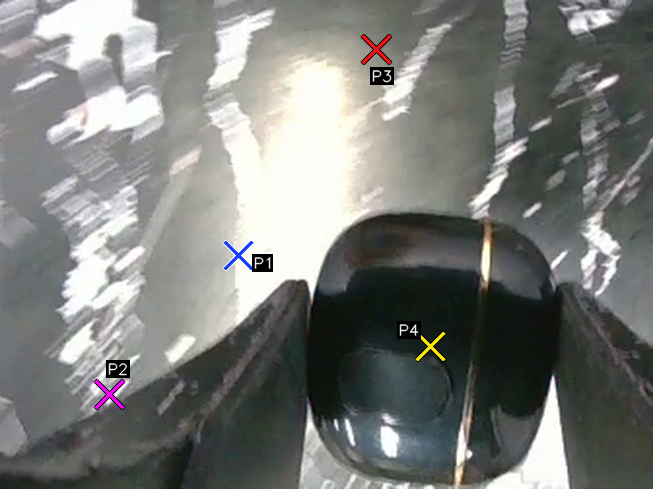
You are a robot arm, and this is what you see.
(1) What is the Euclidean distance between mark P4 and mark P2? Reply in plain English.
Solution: About 164 millimetres, straight-line.
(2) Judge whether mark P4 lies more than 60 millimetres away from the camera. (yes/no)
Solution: yes
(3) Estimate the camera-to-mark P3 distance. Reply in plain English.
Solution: It's 200 millimetres away.
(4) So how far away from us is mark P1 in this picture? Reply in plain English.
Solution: Mark P1 sits about 232 millimetres away.
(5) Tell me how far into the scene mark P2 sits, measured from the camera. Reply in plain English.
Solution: It's about 262 millimetres away.
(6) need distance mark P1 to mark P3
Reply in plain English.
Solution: That's roughly 74 millimetres.
